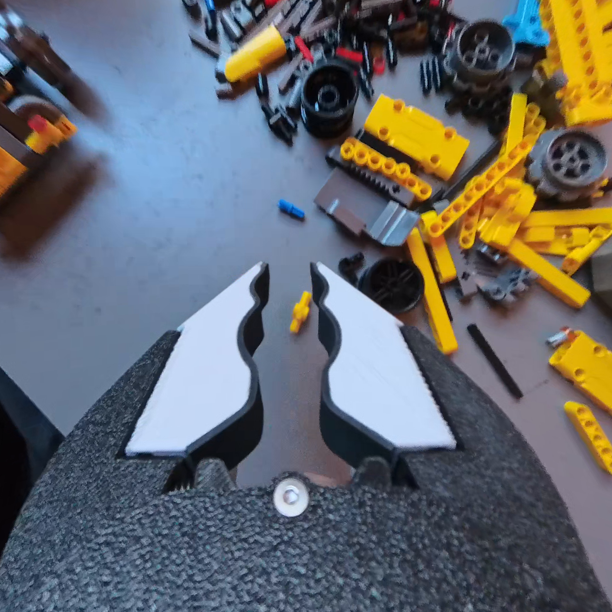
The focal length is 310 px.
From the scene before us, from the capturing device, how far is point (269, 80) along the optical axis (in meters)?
0.18

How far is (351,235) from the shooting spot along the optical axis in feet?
0.59

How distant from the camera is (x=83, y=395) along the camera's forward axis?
17.5 cm

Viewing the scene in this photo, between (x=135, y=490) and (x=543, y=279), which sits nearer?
(x=135, y=490)

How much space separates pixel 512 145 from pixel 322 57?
0.385ft

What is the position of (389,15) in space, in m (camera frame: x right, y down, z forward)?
(0.047, -0.166, 0.174)

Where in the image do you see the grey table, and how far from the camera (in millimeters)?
[164, 208], 177 millimeters

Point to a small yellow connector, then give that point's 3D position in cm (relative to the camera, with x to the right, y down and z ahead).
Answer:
(300,311), at (-0.4, 0.2, 17.2)

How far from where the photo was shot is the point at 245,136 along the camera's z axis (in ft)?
0.59

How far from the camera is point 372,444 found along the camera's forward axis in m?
0.07

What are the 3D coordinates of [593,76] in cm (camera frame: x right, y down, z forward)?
(14.9, -12.1, 16.6)

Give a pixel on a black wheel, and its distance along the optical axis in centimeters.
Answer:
(390, 285), 16.4 centimeters

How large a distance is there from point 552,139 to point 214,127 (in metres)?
0.18

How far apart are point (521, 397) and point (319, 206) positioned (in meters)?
0.16

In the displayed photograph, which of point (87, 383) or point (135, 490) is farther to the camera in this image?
point (87, 383)

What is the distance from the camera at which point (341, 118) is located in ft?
0.54

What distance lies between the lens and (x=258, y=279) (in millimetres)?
120

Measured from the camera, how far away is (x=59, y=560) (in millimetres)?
47

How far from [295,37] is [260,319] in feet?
0.57
